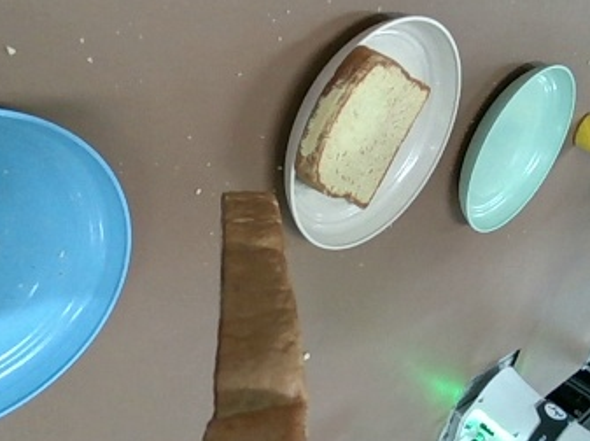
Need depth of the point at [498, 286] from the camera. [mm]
From the lens, the point at [498, 286] is about 960 mm away.
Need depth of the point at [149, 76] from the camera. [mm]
From the lens, the point at [149, 76] is about 389 mm away.
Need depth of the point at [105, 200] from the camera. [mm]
From the lens, the point at [105, 200] is about 385 mm away.
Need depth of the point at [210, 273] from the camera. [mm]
From the lens, the point at [210, 273] is about 508 mm away.
